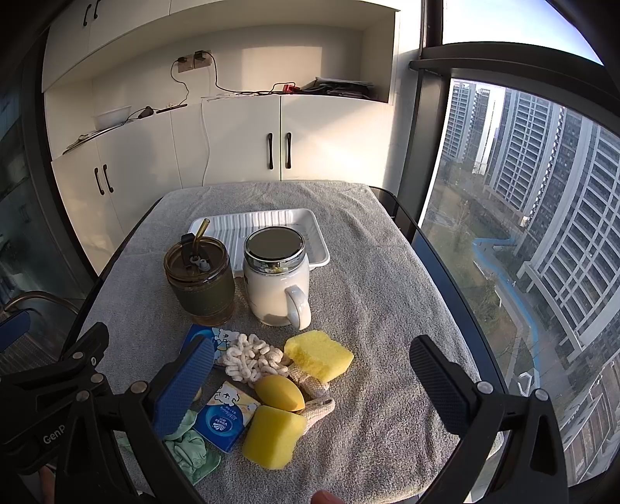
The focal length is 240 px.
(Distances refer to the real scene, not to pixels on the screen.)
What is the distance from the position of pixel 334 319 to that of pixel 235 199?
459 mm

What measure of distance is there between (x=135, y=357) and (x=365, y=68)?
1232mm

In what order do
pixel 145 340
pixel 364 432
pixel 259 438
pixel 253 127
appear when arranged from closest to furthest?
1. pixel 259 438
2. pixel 364 432
3. pixel 145 340
4. pixel 253 127

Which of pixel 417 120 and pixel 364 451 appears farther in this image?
pixel 417 120

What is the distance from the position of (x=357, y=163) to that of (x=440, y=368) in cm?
82.9

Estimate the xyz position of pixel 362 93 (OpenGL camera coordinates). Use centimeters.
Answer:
(19.9, 67.8, -71.9)

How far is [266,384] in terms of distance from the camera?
9.22 inches

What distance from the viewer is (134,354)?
269 millimetres

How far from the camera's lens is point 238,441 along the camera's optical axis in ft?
0.672

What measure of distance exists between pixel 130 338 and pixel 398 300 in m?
0.447

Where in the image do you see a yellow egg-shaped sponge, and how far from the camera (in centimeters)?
(279, 392), 22.7 centimeters

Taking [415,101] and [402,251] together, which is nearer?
[402,251]

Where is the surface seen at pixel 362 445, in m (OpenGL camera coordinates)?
(0.059, -0.199, -0.210)

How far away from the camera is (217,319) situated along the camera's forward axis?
0.313 m

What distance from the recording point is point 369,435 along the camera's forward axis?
218 mm

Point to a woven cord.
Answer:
(316, 387)

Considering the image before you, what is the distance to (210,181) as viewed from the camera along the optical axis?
76.7 cm

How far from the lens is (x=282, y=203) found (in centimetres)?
60.5

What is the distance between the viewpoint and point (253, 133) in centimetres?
67.3
